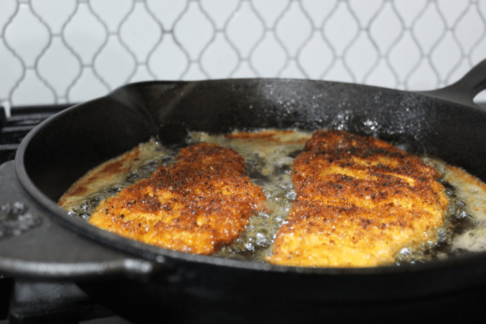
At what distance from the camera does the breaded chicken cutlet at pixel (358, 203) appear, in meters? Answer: 0.371 m
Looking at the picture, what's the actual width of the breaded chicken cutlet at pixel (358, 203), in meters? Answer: 0.103 m
